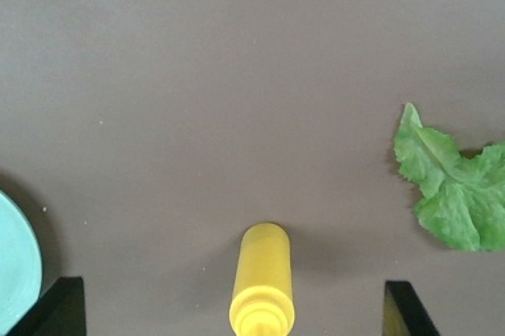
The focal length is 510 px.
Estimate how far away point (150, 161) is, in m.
0.495
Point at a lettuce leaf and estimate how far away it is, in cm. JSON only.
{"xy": [477, 202], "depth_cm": 48.8}
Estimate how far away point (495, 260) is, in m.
0.509
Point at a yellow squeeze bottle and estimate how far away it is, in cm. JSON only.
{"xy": [261, 305], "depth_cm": 36.1}
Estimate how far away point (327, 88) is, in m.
0.483
